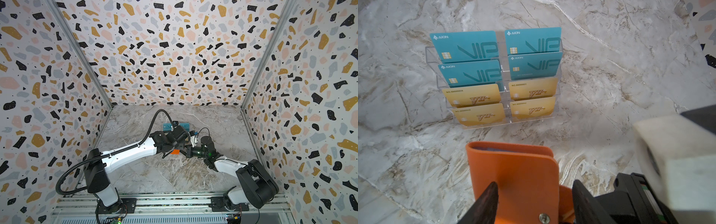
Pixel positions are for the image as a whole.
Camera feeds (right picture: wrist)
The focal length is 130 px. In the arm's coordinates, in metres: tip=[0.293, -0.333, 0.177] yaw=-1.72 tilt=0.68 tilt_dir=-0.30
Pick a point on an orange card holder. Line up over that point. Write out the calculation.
Orange card holder: pixel (512, 174)
Spot straight below the gripper: (533, 190)
Gap right in the picture ≈ -0.015 m
Gap up in the picture ≈ 0.011 m
Picture right, in the arm's axes = (cos(yaw), sin(yaw)) = (cos(-1.72), sin(-1.72)) = (-0.149, -0.989)
Picture up, in the arm's axes = (-sin(yaw), cos(yaw)) = (0.989, -0.149)
Move = gap right * picture right + gap up * picture up = -0.015 * (-0.149, -0.989) + 0.011 * (0.989, -0.149) = (0.013, 0.013) m
New position = tip + move = (0.293, -0.333) + (0.013, 0.013) = (0.306, -0.320) m
Length of the move = sqrt(0.013^2 + 0.013^2) = 0.018 m
Already lined up (within 0.02 m)? 0.018 < 0.02, so yes
